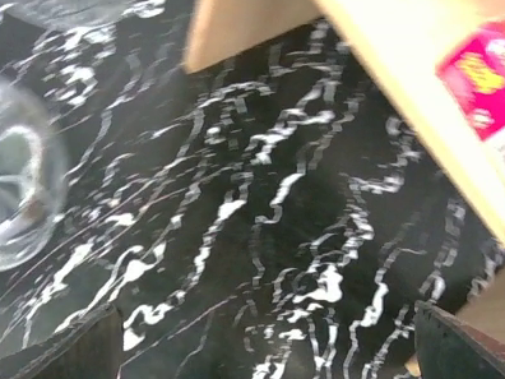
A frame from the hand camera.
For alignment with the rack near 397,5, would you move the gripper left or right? right
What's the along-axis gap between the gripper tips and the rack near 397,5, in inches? 10.5
